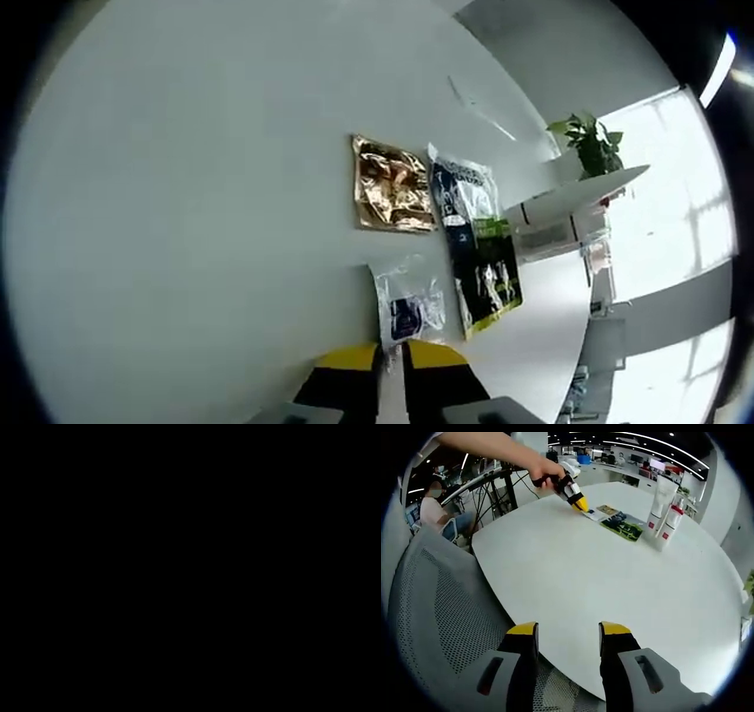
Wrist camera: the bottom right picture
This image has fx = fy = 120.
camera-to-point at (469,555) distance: 9.7 in
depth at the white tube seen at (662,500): 8.0 in
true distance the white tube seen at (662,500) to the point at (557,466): 11.3 in
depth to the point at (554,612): 7.1 in
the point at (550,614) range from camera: 7.0 in
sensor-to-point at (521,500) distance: 65.3 in
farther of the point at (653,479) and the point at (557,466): The point at (653,479)
